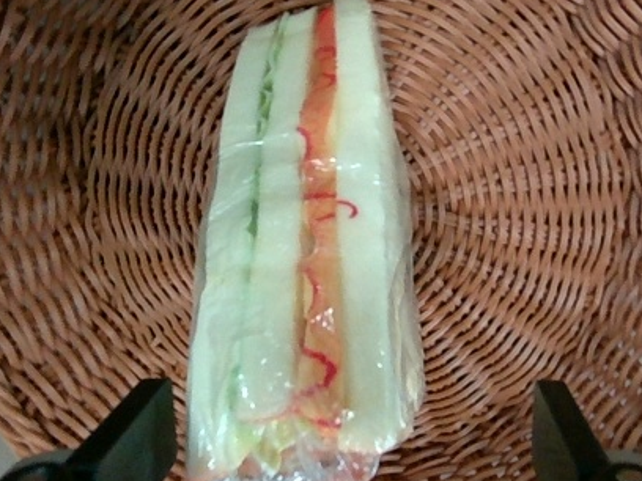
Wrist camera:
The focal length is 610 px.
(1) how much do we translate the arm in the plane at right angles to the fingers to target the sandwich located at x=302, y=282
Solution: 0.5 in left / 1.2 in up
